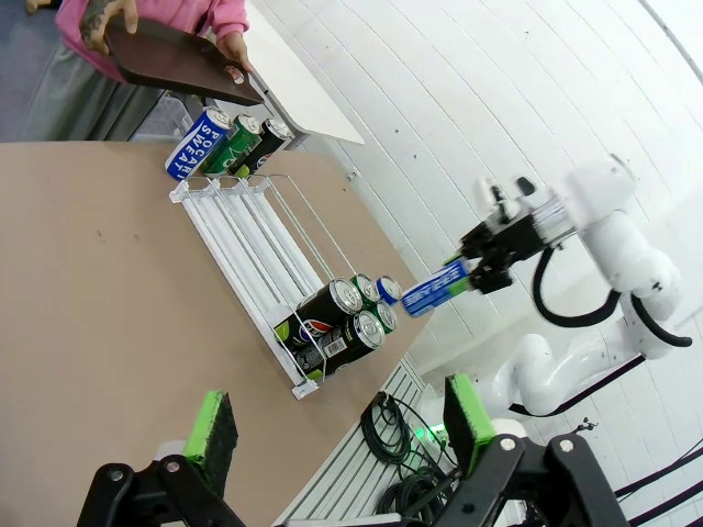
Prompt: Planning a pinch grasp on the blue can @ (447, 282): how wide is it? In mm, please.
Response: approx. 48mm

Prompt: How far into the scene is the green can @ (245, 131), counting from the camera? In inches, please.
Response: approx. 24.8in

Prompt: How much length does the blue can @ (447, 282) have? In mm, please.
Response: approx. 133mm

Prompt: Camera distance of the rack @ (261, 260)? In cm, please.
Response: approx. 67.1cm

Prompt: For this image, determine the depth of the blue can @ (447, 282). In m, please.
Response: approx. 0.636m

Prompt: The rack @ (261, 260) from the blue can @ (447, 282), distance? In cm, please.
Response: approx. 31.4cm

